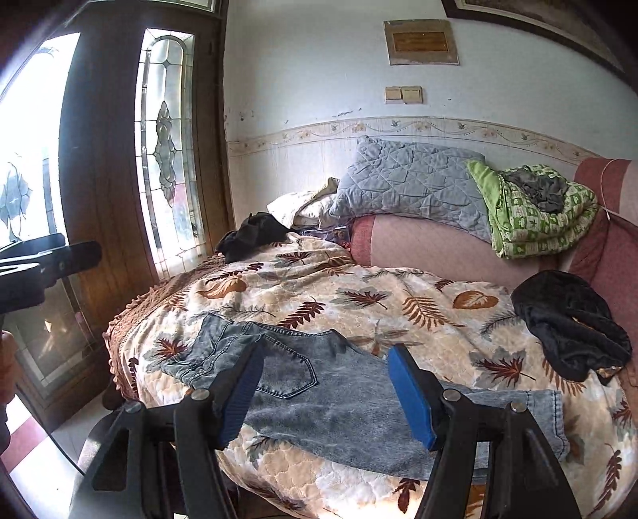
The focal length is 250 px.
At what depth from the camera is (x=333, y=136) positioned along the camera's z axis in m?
1.064

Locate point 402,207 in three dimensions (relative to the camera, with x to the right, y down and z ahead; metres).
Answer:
(0.271, -0.254, 0.789)

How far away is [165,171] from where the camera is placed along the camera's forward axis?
0.991 meters

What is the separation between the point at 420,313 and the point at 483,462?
0.399m

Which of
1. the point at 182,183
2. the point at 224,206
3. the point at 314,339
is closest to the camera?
the point at 314,339

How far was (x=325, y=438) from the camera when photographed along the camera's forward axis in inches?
11.13

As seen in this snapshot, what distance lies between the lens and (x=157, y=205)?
3.287ft

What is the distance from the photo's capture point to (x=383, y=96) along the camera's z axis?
867 mm

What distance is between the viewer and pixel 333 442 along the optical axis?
0.277 metres

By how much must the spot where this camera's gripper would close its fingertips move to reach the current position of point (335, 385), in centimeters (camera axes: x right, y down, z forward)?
(1.9, 12.8, 23.6)

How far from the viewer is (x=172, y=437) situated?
0.199 feet

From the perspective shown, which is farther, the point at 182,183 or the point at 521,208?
the point at 182,183

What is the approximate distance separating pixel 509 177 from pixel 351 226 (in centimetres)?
64.9

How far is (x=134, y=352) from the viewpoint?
45.0cm

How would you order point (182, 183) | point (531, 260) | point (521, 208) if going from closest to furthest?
point (521, 208), point (531, 260), point (182, 183)

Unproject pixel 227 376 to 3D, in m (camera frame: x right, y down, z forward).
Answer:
(-0.039, 0.039, 0.090)

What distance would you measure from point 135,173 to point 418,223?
1265 millimetres

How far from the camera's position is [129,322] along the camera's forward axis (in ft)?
1.777

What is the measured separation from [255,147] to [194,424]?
154.0cm

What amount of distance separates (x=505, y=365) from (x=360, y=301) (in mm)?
396

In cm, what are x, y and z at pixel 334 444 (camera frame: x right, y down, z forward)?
(1.4, 21.4, 27.3)

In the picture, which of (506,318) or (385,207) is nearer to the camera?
(506,318)

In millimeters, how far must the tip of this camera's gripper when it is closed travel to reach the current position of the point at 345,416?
236

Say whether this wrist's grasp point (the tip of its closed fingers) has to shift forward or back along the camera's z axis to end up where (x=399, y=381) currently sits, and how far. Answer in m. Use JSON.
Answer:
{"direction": "back", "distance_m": 0.026}

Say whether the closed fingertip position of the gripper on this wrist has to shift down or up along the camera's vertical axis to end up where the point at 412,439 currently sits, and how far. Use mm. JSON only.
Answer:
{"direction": "down", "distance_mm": 177}

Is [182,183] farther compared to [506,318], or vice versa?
[182,183]

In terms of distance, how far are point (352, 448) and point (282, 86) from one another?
1.555 m
